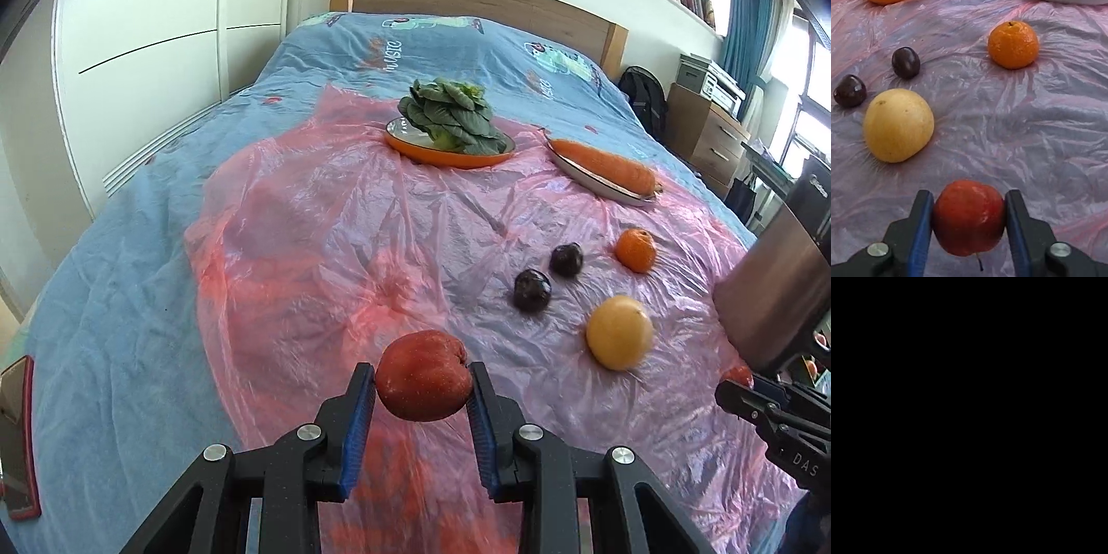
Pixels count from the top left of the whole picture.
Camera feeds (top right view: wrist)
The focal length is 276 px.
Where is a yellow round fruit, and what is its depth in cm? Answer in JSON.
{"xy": [898, 130], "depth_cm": 17.5}
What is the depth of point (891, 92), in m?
0.18
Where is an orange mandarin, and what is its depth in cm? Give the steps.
Pixel: (1013, 45)
Edges: (987, 51), (1038, 38)
Size in the image = √((1038 - 987)² + (51 - 38)²) = 53 px
Real size ≈ 4.5 cm
Distance from the camera = focal length × real size / size in the image = 276 × 4.5 / 53 = 23.4 cm
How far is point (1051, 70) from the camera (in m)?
0.22
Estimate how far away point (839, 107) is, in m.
0.23
